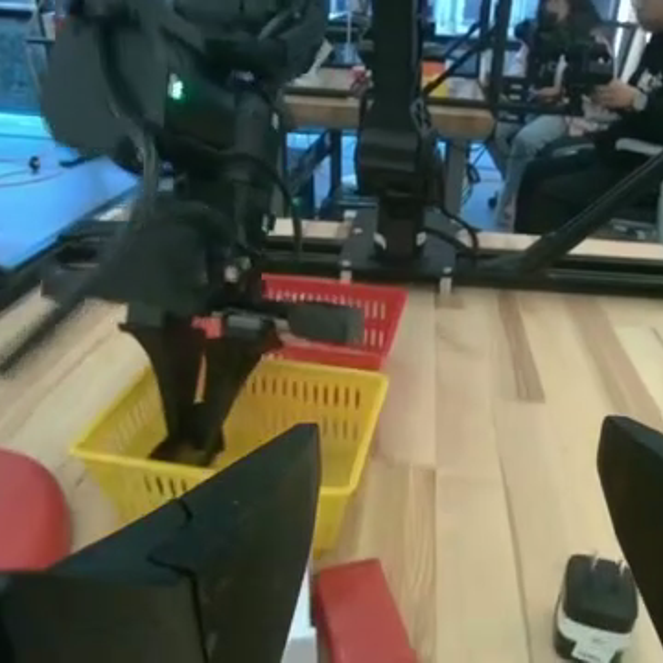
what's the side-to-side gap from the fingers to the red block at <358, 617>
Left by 3.6 cm

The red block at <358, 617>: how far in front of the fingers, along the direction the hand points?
11.9 cm

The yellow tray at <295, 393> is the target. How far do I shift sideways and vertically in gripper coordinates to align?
Left by 8.9 cm, then down by 11.5 cm

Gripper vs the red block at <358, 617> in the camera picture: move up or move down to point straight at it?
Down

